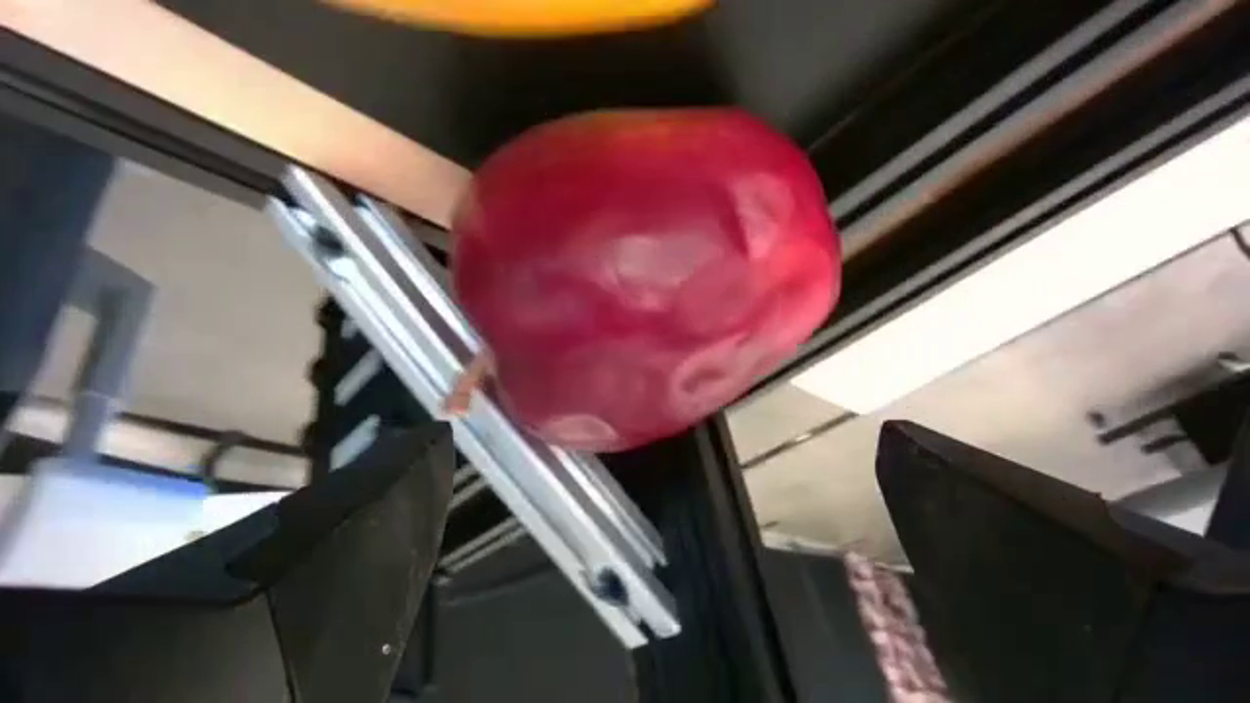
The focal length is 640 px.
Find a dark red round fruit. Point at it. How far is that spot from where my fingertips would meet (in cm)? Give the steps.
Where the fingertips would meet: at (687, 462), depth ≈ 10.9 cm
Dark red round fruit: at (649, 270), depth ≈ 11.7 cm
Forward = object depth − fingertip depth = 11.7 − 10.9 = 0.8 cm
Right of the fingertips ≈ -0.6 cm
Down from the fingertips ≈ -3.4 cm
Distance = √(forward² + right² + down²) = √(0.8² + (-0.6)² + (-3.4)²) = 3.5 cm
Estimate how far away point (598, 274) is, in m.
0.117
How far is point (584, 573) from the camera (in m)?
0.168
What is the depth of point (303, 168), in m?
0.155
